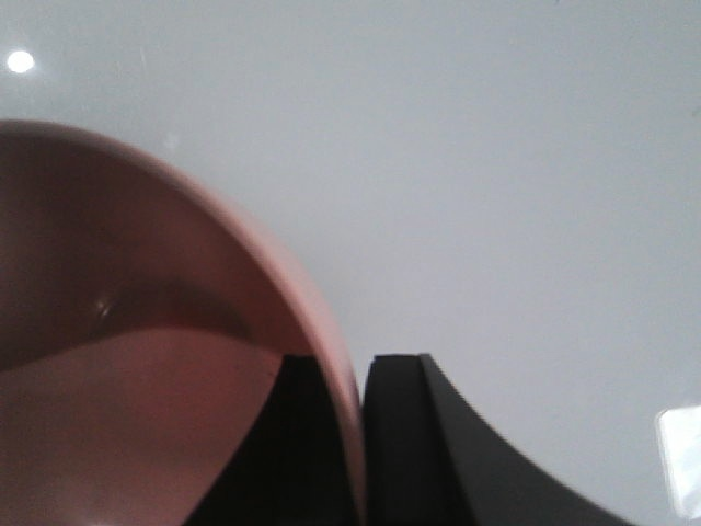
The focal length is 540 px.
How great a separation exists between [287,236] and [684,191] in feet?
0.746

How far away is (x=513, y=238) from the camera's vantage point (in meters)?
0.279

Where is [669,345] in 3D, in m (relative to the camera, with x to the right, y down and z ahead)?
(0.169, 0.050, 0.286)

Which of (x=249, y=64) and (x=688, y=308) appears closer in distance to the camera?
(x=249, y=64)

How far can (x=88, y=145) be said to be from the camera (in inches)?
9.07

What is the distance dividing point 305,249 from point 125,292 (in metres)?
0.099

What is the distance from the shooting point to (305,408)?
0.092m

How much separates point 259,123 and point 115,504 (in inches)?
6.75

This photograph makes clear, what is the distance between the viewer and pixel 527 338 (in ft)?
0.883

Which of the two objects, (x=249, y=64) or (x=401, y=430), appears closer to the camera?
(x=401, y=430)

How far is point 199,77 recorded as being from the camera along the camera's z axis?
0.259 metres

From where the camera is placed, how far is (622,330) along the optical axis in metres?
0.282

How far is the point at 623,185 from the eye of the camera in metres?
0.300

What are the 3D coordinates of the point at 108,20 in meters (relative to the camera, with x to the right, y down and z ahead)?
(-0.111, -0.108, 0.255)

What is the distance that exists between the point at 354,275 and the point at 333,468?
178mm

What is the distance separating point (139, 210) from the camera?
0.518 feet

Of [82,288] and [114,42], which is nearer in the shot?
[82,288]
